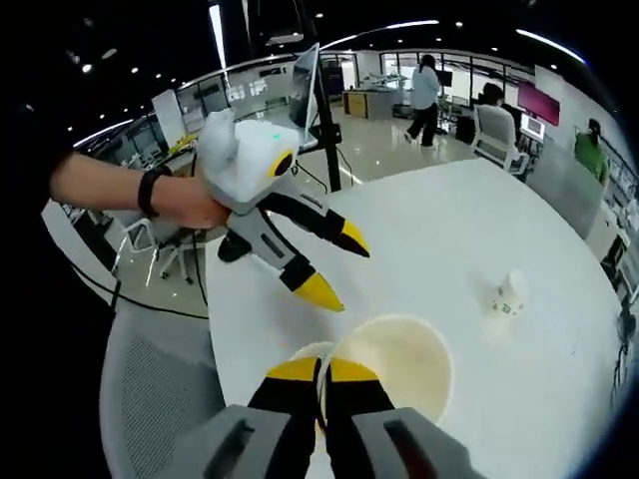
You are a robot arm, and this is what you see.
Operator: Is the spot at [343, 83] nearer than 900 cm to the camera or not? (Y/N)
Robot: Y
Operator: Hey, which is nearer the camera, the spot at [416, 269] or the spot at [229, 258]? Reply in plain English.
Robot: Looking at the spot at [416, 269] and the spot at [229, 258], the camera sits closer to the spot at [416, 269].
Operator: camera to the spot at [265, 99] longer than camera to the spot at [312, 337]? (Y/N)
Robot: Y
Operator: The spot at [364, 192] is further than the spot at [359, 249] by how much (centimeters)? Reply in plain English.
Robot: The spot at [364, 192] is farther from the camera than the spot at [359, 249] by 30 cm.
